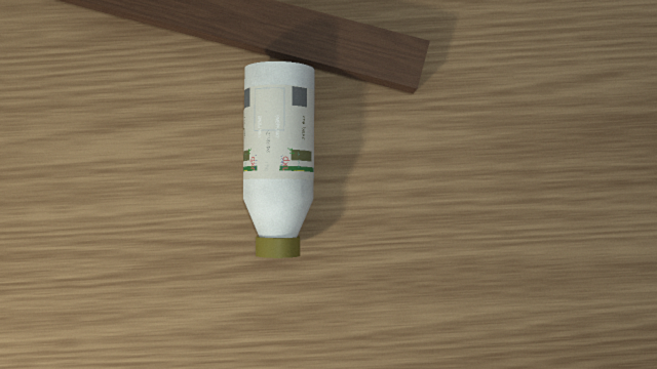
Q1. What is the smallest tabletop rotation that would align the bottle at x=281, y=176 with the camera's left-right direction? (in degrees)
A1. 90

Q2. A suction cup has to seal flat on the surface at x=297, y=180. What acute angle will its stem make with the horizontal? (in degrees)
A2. 54

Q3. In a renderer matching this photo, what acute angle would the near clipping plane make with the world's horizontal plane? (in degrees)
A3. 2

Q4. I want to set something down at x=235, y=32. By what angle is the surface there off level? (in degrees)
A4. 0

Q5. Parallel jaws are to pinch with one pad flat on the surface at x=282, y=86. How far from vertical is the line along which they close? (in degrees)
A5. 10

